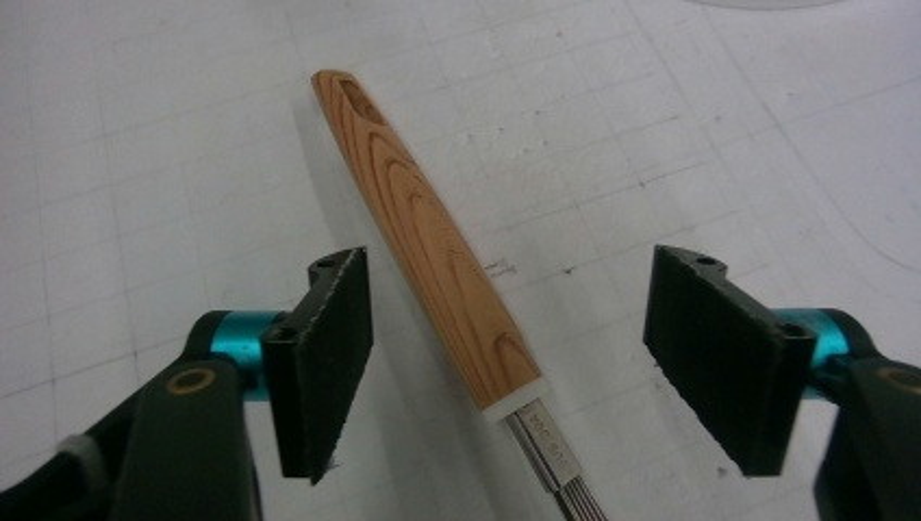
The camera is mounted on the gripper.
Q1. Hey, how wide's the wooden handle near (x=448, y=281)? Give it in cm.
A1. 1.8 centimeters

